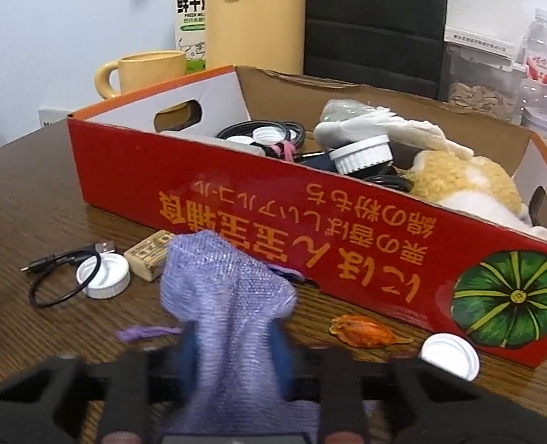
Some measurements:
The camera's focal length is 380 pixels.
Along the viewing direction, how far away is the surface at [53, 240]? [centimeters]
23.0 cm
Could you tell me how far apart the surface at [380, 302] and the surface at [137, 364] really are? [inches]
5.3 in
